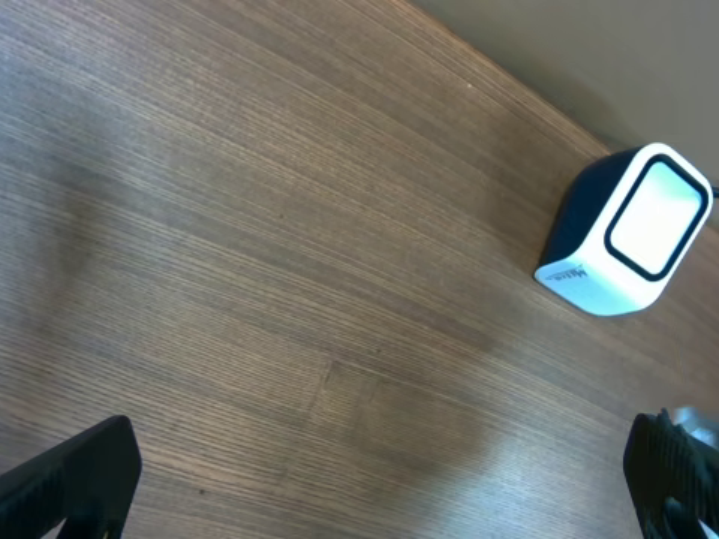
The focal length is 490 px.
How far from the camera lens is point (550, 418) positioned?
0.40m

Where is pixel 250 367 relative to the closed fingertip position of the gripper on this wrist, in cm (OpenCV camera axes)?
(-7.4, 3.0, 22.3)

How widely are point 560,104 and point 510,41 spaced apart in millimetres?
81

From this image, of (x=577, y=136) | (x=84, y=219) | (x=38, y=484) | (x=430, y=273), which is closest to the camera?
(x=38, y=484)

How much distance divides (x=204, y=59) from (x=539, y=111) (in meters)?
0.28

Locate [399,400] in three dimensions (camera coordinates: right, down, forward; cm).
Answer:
(2.9, 9.5, 35.3)

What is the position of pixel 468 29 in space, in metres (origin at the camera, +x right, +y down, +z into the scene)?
(0.091, -0.200, 0.398)

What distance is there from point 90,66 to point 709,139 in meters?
0.48

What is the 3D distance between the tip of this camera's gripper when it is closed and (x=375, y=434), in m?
0.26

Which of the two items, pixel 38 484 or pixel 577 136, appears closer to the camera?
pixel 38 484

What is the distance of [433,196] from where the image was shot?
0.38 metres

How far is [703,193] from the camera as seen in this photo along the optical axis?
363 mm

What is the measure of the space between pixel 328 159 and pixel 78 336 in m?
0.19

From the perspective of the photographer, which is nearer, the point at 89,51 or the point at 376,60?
the point at 89,51

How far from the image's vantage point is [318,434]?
0.33 meters

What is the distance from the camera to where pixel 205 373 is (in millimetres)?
309

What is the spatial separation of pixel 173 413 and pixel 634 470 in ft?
0.89

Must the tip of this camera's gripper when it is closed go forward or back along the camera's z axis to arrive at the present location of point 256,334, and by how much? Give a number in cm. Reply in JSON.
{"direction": "forward", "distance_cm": 22.7}

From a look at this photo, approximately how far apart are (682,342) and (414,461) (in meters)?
0.31

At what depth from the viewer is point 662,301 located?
1.512ft

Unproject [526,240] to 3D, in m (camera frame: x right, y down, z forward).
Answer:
(0.143, -0.025, 0.407)

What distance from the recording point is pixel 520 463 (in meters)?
0.39

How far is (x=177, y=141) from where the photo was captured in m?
0.32

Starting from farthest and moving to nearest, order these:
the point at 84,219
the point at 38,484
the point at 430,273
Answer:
the point at 430,273 → the point at 84,219 → the point at 38,484

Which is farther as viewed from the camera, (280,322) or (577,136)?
(577,136)

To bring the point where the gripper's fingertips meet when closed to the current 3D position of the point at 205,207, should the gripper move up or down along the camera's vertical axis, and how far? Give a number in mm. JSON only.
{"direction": "up", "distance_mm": 74}

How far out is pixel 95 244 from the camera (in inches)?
11.58
